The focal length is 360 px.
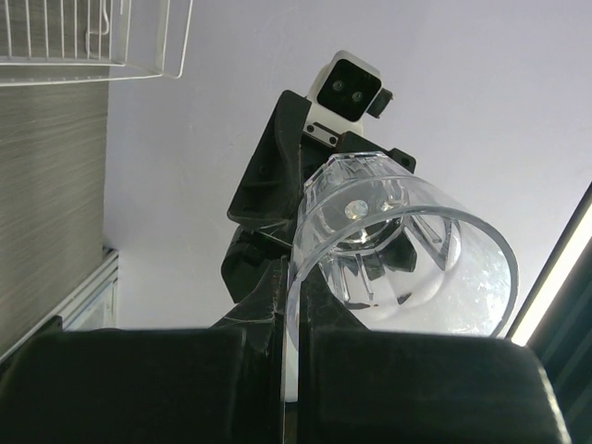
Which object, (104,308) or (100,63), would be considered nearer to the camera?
(100,63)

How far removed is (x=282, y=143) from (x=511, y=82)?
1.995 feet

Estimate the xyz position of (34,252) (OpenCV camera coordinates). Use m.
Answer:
(-0.374, 0.042, 0.510)

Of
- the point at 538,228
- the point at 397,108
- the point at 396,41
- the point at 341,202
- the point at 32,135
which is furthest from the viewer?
the point at 538,228

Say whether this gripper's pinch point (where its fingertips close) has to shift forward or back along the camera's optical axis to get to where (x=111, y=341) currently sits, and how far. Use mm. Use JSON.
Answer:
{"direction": "back", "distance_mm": 116}

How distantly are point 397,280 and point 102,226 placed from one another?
2.216 feet

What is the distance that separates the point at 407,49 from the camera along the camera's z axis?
62.4 centimetres

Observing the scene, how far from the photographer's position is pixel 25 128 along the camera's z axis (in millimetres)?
438

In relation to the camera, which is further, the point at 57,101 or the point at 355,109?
the point at 57,101

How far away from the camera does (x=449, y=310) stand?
16.1 cm

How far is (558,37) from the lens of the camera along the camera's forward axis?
608mm

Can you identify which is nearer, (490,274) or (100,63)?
(490,274)

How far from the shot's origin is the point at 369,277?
6.94 inches

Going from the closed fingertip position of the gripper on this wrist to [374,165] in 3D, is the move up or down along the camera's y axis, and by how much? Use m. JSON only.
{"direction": "up", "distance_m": 0.045}

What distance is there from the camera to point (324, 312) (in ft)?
0.29

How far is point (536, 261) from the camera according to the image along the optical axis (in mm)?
778

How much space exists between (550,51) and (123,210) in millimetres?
861

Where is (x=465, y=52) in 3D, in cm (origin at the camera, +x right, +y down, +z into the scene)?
(29.5, -29.8, 62.2)

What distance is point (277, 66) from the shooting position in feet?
2.11

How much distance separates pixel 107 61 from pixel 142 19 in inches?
5.72

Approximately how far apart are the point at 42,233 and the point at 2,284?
0.283 feet

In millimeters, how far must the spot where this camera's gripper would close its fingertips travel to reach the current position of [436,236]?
68

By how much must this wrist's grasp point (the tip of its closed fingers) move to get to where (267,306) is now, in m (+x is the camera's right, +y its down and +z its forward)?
(-0.005, 0.004, -0.058)

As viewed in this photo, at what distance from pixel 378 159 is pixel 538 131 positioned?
0.65 meters

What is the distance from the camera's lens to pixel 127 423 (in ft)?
0.09

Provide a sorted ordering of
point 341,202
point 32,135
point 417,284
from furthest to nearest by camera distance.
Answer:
point 32,135 > point 417,284 > point 341,202

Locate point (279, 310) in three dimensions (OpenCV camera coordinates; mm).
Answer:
(-4, 21, 89)
